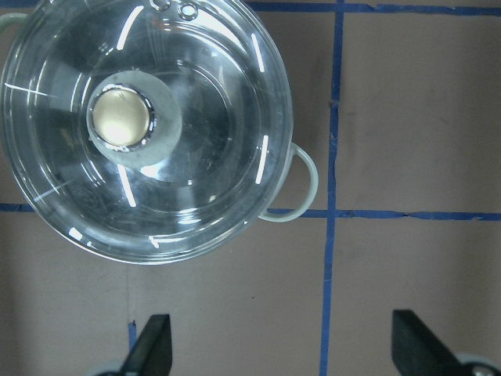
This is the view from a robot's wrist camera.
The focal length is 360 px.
Determine the vertical component, in the gripper camera image, of the lid at 146,111's offset from the gripper's pointing line. [inches] Answer in JSON. Count up as positive.
Answer: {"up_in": 4.0}
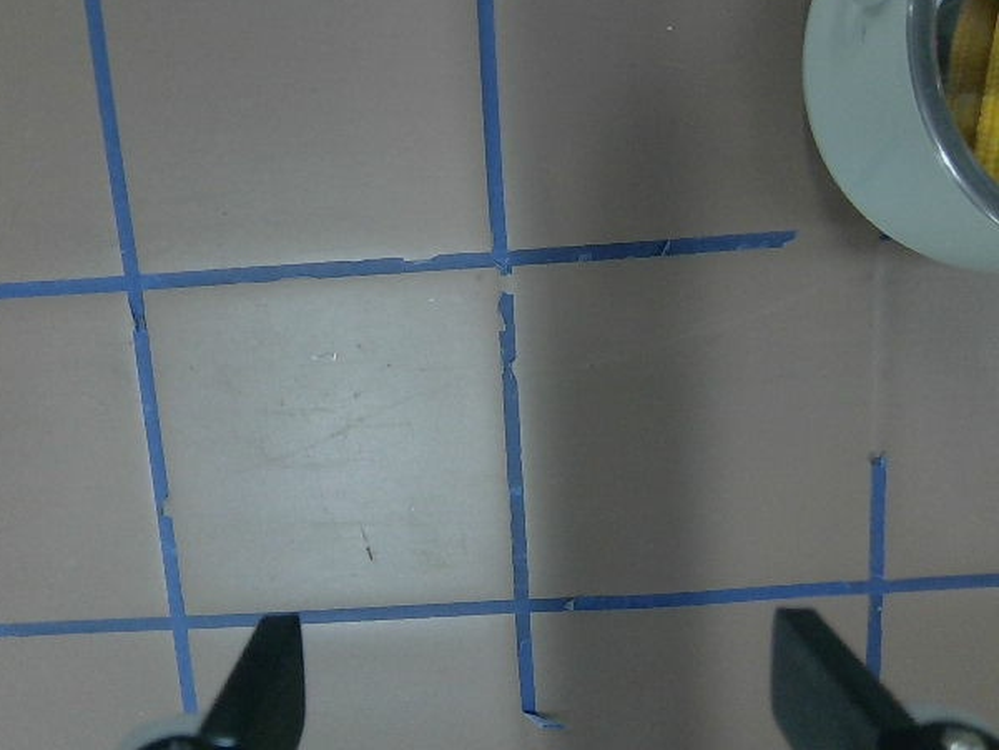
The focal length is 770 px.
Determine the vertical component, in the gripper camera image, of the corn at 971,44's offset from the gripper's pointing line. [inches] Answer in JSON. Count up as positive.
Answer: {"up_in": 7.9}
